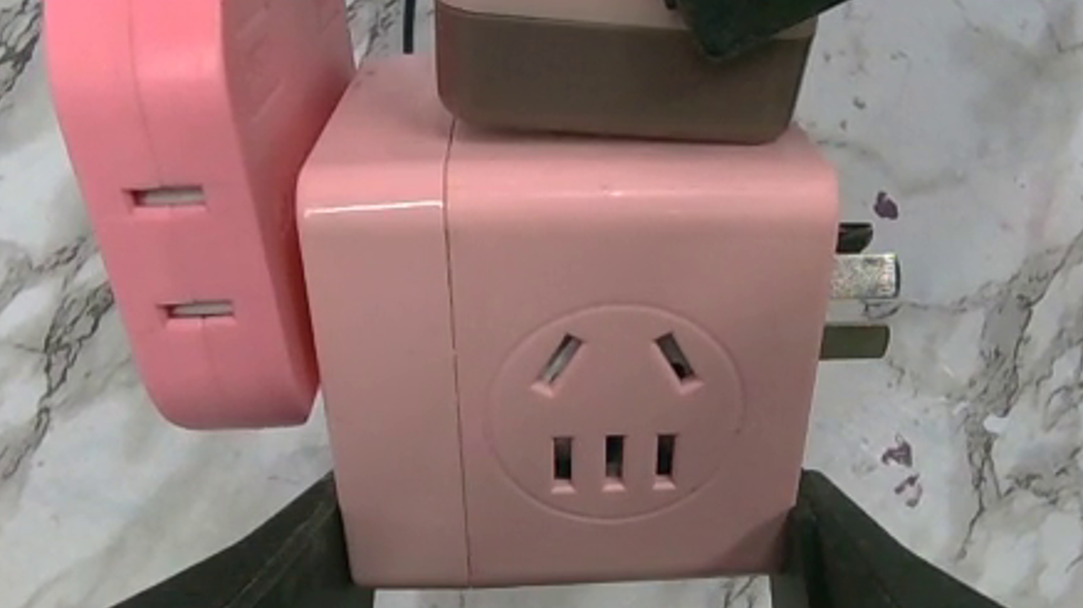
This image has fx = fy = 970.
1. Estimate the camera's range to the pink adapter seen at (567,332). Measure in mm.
110
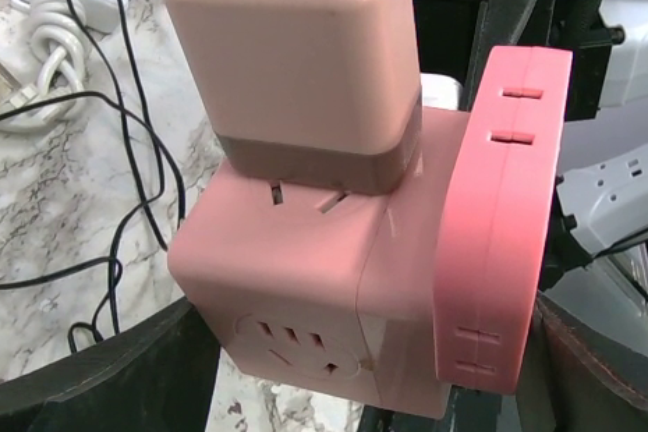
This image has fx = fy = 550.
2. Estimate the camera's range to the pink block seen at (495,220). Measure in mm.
89
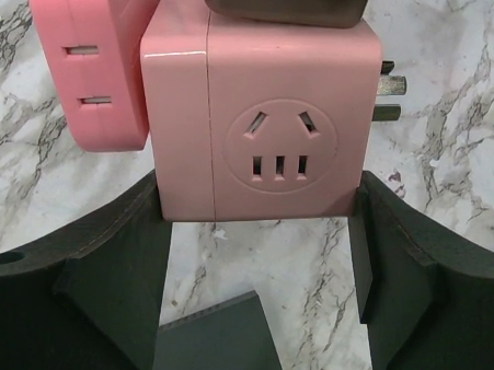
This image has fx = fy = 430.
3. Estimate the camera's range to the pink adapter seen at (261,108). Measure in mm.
111
